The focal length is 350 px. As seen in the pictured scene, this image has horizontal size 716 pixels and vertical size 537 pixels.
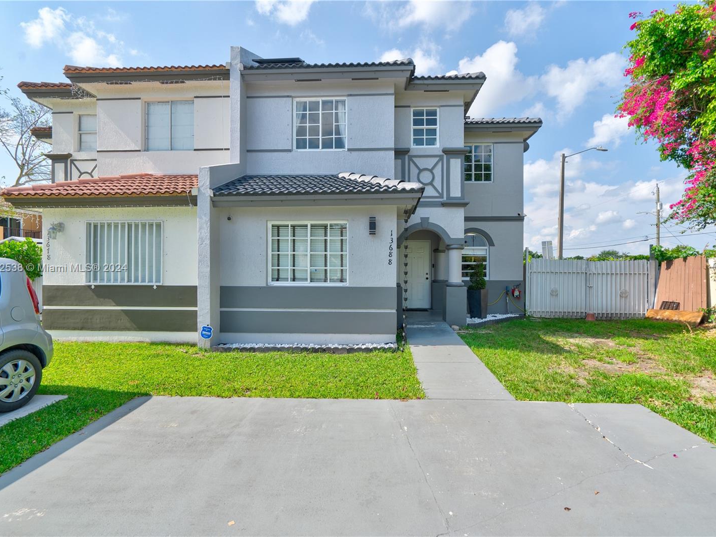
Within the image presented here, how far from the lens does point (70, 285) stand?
28.0 feet

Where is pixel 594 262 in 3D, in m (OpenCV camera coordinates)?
(8.62, -0.21, 12.63)

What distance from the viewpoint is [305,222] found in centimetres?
824

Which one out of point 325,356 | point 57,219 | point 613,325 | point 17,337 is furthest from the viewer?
point 613,325

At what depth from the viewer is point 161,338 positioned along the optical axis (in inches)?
330

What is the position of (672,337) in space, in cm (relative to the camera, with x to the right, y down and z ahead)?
(819, 179, 894)

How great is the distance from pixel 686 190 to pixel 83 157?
57.3 feet

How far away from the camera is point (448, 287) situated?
10596 mm

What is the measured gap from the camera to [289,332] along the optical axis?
8.27m

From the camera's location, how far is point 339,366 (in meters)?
6.50

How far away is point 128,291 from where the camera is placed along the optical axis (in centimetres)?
843

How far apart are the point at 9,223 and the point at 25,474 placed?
35630mm

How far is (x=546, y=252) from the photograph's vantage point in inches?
536

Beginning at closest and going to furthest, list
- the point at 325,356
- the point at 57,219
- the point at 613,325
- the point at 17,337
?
1. the point at 17,337
2. the point at 325,356
3. the point at 57,219
4. the point at 613,325

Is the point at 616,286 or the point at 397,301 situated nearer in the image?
the point at 397,301

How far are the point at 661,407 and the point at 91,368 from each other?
9.04 metres

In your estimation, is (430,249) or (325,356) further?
(430,249)

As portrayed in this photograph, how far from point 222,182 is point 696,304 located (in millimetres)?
14312

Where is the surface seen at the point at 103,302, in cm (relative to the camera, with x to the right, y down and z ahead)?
(-593, 79, 847)

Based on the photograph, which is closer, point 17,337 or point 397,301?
point 17,337

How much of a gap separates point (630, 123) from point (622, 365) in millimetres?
8352

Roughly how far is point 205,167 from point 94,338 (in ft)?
15.9

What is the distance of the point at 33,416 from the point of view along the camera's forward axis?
441 cm
